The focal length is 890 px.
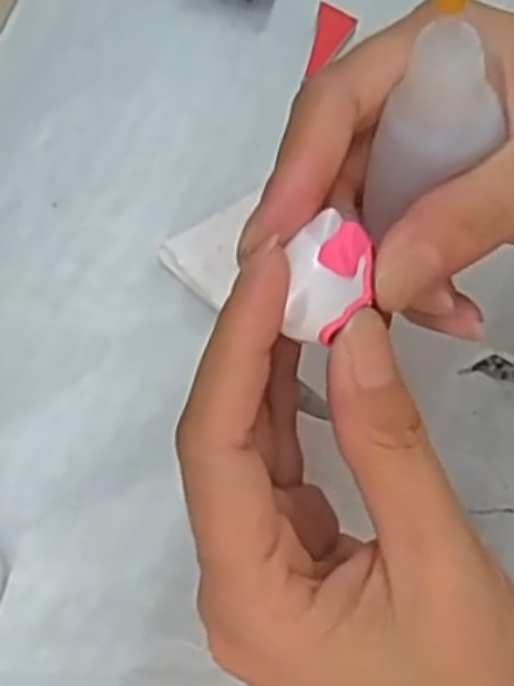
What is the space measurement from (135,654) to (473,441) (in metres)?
0.123

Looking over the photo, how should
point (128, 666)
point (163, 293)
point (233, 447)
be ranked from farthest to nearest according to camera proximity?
point (163, 293), point (128, 666), point (233, 447)

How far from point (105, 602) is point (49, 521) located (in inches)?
1.20

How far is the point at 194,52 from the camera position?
1.092 feet

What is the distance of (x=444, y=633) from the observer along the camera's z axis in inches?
6.93

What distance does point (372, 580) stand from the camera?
17.9 centimetres

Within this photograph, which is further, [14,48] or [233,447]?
[14,48]

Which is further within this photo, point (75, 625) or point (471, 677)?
point (75, 625)

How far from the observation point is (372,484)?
177 mm

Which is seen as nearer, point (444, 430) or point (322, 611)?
point (322, 611)

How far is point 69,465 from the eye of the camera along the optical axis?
289 millimetres

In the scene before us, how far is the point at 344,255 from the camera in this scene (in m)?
0.174

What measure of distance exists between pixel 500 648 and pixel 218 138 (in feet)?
0.673

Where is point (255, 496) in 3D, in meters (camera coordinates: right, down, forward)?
(0.000, 0.028, 0.168)

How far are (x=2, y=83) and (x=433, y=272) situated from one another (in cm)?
21.4

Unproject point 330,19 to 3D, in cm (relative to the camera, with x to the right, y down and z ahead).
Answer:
(2.8, -12.4, 33.3)

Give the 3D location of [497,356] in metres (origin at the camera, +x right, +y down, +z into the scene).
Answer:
(0.081, 0.004, 0.302)

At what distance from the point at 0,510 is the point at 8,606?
0.095ft

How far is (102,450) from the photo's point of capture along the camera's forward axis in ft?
0.951

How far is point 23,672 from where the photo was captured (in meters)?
0.272

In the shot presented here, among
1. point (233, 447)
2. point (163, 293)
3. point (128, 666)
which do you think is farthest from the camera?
point (163, 293)

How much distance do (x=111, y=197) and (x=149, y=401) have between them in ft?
0.253

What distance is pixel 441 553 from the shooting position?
0.176 metres
